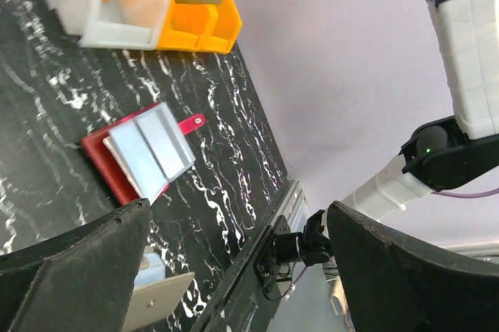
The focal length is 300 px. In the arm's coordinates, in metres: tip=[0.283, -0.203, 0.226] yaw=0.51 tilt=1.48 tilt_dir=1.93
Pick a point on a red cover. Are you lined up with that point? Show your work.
Red cover: at (99, 153)
Going straight down, the gripper lands at: (18, 255)
Gap right in the image ≈ 0.034 m
Gap up in the image ≈ 0.112 m
Image right, in the arm's axes = (cos(yaw), sin(yaw)) = (cos(0.51), sin(0.51)) = (0.873, 0.488)
Image up, in the arm's axes = (-sin(yaw), cos(yaw)) = (-0.488, 0.873)
Move = gap right × image right + gap up × image up = 0.034 × (0.873, 0.488) + 0.112 × (-0.488, 0.873) = (-0.025, 0.114) m
Target = tip + move = (0.283, -0.203) + (-0.025, 0.114) = (0.258, -0.089) m
Distance to move = √((-0.025)² + 0.114²) = 0.117 m
Lined up (within 0.02 m)? 0.117 ≥ 0.02, so no
